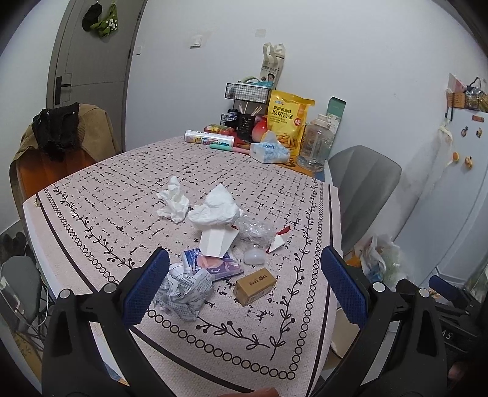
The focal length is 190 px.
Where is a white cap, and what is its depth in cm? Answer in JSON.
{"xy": [255, 256], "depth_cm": 25.4}
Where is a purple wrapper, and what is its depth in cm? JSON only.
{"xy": [213, 264], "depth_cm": 22.9}
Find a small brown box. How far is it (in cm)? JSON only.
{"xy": [255, 285], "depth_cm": 20.3}
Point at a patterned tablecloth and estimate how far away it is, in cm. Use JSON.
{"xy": [91, 214], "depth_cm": 27.0}
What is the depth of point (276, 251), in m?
0.30
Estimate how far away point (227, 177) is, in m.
0.51
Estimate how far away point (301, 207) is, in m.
0.45
